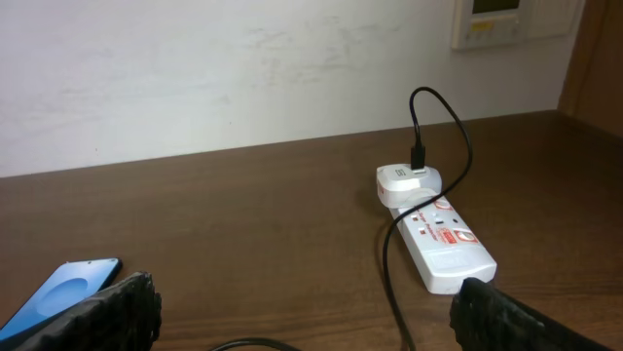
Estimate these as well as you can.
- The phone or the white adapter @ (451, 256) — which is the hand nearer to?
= white adapter
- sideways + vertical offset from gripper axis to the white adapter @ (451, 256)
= right: 130 mm, then down: 118 mm
